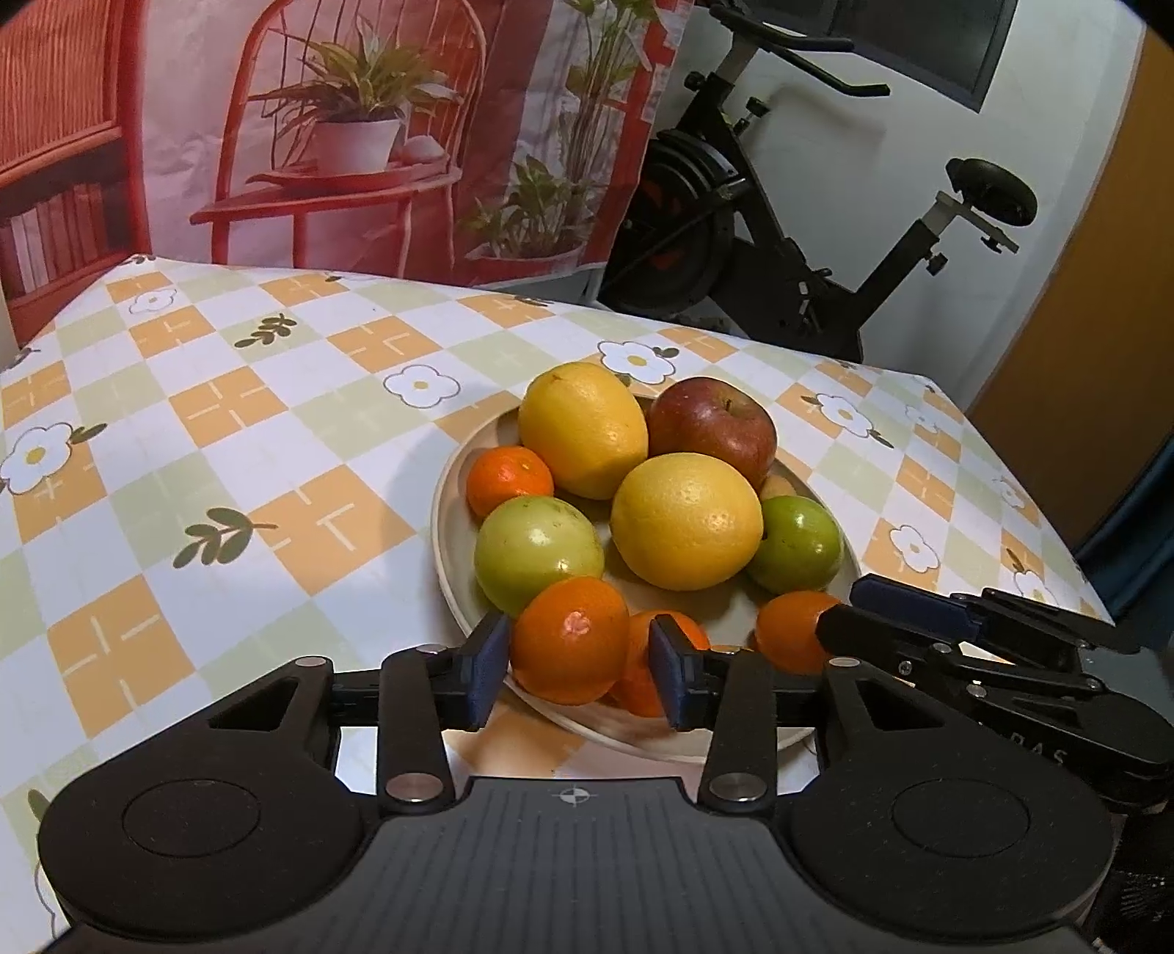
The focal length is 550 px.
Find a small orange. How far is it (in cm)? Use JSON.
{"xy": [569, 639], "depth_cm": 15.4}
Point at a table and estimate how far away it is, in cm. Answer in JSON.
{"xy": [221, 441], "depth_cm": 23.4}
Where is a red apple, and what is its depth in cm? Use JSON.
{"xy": [712, 426], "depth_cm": 23.8}
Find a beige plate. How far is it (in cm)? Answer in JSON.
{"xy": [452, 529], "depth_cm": 21.4}
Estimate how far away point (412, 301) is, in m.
0.370
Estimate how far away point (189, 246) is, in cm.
52.9
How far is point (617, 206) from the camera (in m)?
1.146
